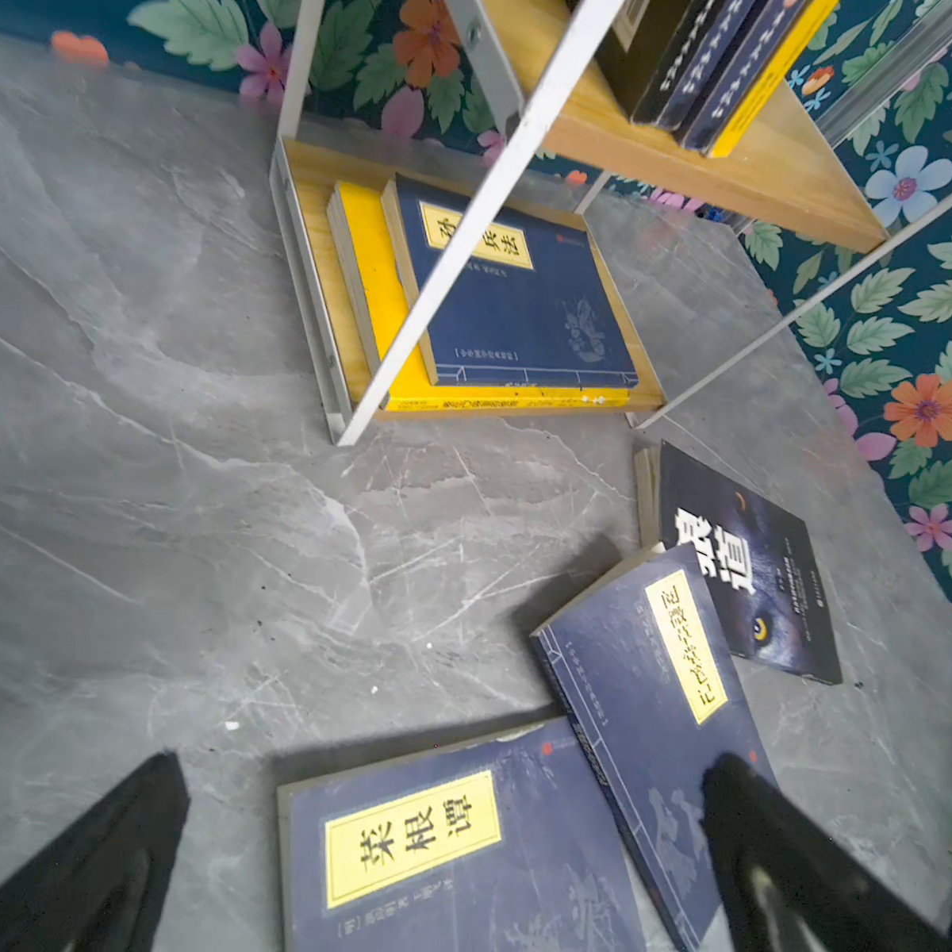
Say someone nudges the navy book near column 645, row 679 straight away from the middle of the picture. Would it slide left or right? right
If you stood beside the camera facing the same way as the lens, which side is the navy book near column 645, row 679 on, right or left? right
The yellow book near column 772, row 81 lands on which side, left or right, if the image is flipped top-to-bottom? right
